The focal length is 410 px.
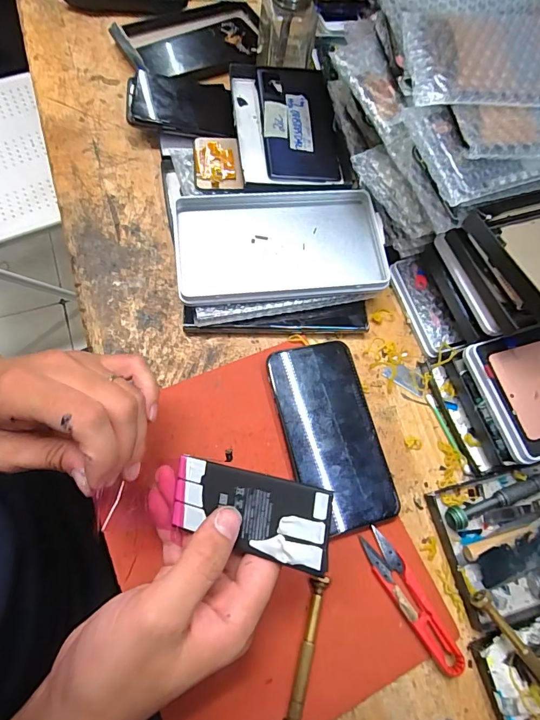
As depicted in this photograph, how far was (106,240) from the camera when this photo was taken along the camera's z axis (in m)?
0.389

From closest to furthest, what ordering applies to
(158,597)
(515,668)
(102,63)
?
(158,597), (515,668), (102,63)

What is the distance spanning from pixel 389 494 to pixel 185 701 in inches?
7.58

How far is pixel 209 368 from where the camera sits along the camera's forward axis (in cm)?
35.6

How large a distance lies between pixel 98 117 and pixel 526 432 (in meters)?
0.508

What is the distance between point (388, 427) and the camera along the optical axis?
354 millimetres

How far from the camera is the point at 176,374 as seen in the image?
350 millimetres

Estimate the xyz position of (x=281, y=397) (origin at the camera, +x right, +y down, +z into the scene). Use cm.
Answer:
(1.0, 3.1, 34.0)

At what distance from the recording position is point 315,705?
270 millimetres

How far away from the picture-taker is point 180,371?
0.352 m

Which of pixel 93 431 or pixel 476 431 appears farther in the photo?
pixel 476 431

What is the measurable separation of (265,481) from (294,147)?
33.3 centimetres

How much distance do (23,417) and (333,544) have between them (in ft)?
0.741

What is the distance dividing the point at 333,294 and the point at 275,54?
313mm

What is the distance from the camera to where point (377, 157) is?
1.167 feet

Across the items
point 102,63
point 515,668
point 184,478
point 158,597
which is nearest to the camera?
point 158,597

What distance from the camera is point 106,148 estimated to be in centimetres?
42.8

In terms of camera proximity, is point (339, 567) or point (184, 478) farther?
point (339, 567)

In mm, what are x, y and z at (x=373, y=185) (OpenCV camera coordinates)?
(88, -147, 351)

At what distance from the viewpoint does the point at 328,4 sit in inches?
20.48

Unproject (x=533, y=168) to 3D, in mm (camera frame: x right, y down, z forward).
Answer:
(185, -134, 292)

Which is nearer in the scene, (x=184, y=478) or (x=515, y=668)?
(x=184, y=478)

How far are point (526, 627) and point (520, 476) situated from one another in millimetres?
107
